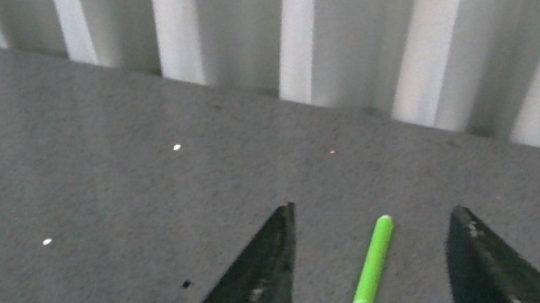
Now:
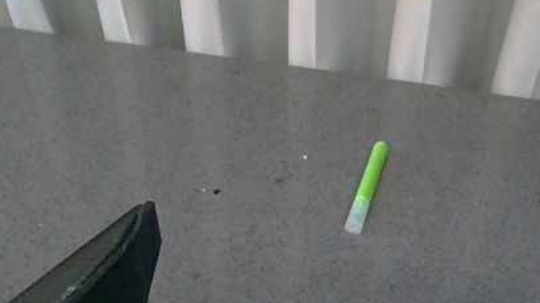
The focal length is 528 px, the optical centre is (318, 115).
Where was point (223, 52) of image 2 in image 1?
[204, 80]
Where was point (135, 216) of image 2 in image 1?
on the gripper
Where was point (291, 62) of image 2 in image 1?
[283, 96]
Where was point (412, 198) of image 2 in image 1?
[424, 297]
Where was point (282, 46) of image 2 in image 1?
[273, 76]
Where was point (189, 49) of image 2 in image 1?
[165, 74]
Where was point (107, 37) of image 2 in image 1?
[71, 56]
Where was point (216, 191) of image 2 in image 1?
[186, 284]
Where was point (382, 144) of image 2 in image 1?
[387, 218]
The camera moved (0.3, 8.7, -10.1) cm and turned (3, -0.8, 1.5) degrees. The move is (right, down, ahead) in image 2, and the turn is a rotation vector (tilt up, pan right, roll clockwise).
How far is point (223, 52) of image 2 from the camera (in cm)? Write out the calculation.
Match in image 1: (204, 80)
Lens distortion: small
Without the rotation = (204, 80) rotated by (-3, 0.8, -1.5) degrees = (211, 111)
Shift in y = 111 - 52 = 59 px
Pixels from centre = 111 - 115 = -4 px
Depth = (focal length × move down - pixels from centre × move ahead) / shift = (528 × 8.7 - (-4) × (-10.1)) / 59 = (4593.6 - 40.4) / 59 = 4553.2 / 59 = 77.2 cm
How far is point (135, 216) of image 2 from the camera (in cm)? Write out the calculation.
Match in image 1: it moves with the camera, so can't triangulate
Depth ≈ 9.2 cm
